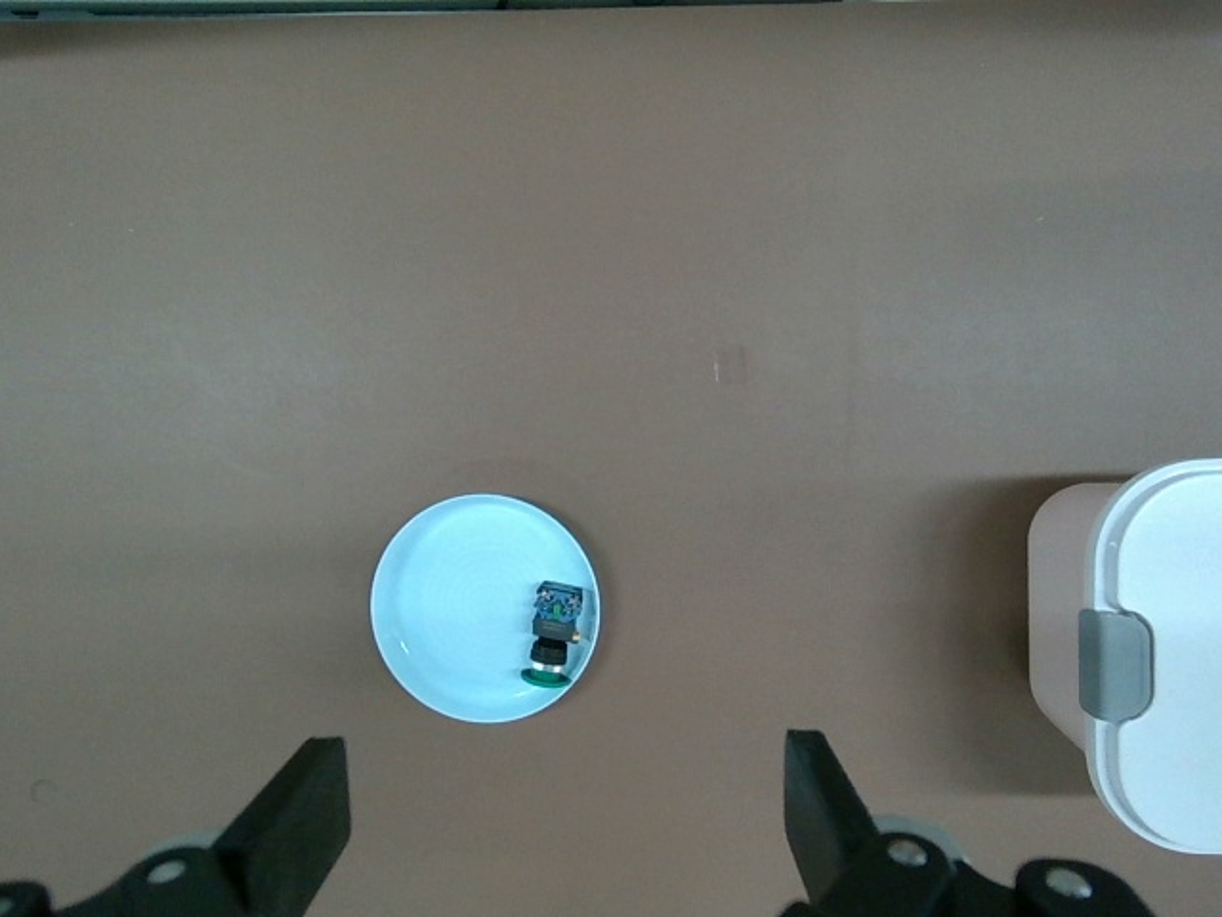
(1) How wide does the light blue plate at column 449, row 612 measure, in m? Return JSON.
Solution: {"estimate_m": 0.184}
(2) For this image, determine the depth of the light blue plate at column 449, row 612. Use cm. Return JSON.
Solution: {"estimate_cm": 60.3}
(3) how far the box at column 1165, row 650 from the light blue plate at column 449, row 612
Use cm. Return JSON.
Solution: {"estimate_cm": 48.8}
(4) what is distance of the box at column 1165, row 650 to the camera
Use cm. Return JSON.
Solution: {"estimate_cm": 42.5}
